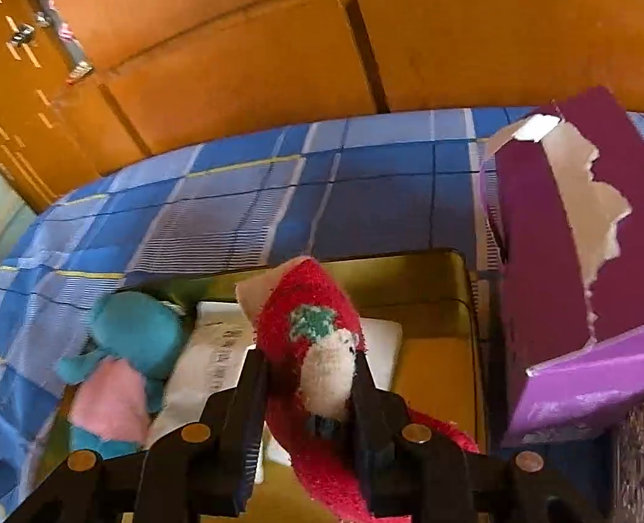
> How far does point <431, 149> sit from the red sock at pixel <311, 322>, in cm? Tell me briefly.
27.5 centimetres or so.
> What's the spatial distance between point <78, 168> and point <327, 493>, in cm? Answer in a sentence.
I get 146.1 centimetres.
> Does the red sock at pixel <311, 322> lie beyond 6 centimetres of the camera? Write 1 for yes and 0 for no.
1
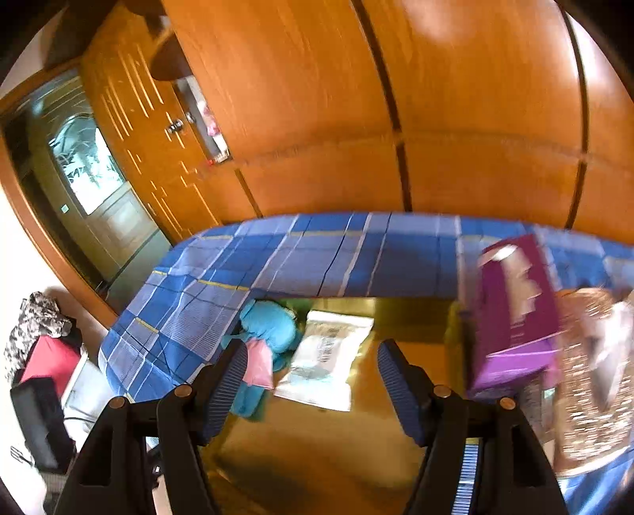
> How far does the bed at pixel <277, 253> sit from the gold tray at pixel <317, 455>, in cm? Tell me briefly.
36.8 centimetres or so.
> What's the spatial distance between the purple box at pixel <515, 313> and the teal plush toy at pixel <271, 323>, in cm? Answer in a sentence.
I get 25.8 centimetres.
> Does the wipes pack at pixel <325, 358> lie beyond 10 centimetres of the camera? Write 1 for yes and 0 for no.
1
